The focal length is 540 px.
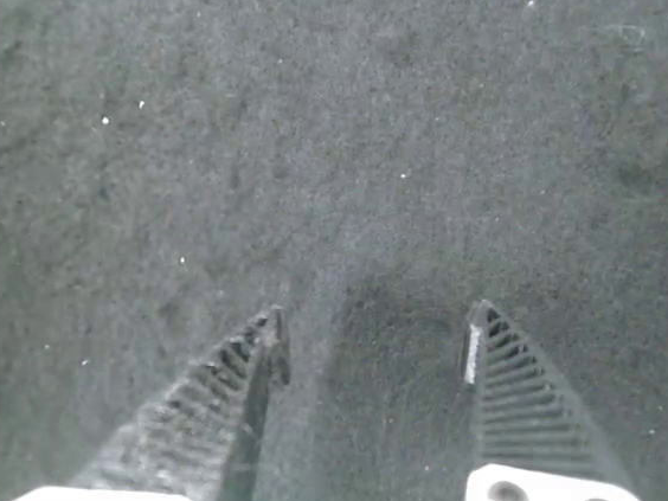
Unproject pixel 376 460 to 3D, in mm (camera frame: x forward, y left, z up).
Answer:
(144, -11, -56)

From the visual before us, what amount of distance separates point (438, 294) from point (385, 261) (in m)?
0.017

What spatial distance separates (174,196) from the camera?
15.0 centimetres

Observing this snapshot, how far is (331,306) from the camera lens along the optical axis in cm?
14.6

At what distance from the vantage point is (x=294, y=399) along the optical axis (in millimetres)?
146

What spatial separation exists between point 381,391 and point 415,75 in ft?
0.283

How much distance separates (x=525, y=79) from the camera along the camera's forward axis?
145 millimetres

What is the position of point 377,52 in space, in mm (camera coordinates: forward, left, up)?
(148, -12, 54)

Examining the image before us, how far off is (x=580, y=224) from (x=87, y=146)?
137 mm

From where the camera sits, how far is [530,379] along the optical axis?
0.335 ft

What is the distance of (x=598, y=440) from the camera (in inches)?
3.47

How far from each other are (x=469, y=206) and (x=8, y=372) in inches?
5.35

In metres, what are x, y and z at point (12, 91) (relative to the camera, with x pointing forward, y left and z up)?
(0.154, 0.091, 0.045)

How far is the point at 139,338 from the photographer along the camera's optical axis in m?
0.150

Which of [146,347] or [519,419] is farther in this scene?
[146,347]

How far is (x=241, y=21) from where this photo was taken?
150mm

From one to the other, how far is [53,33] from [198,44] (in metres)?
0.042

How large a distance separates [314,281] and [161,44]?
7.9 centimetres

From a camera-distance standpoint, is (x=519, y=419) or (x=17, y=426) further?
(x=17, y=426)

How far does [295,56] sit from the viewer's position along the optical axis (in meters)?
0.149

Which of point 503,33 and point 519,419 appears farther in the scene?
point 503,33
